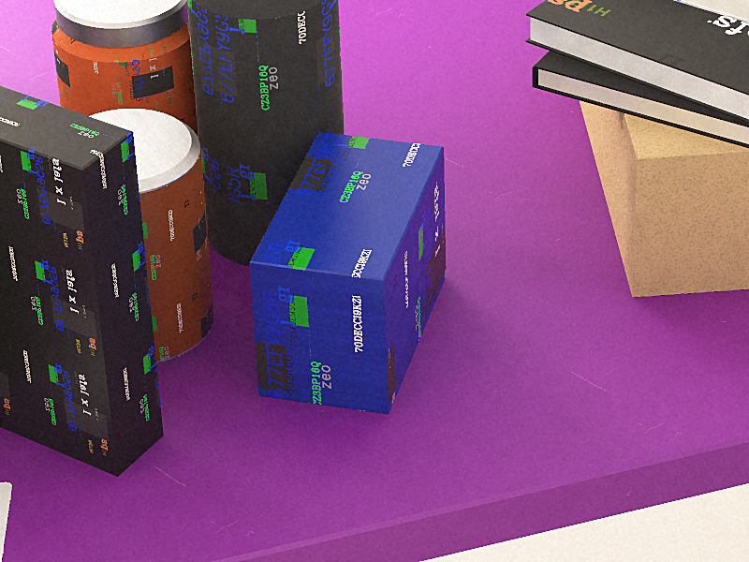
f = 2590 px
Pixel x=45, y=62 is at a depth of 1.5 m.
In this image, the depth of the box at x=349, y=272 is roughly 1.2 m.
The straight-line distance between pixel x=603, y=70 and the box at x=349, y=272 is 0.2 m.
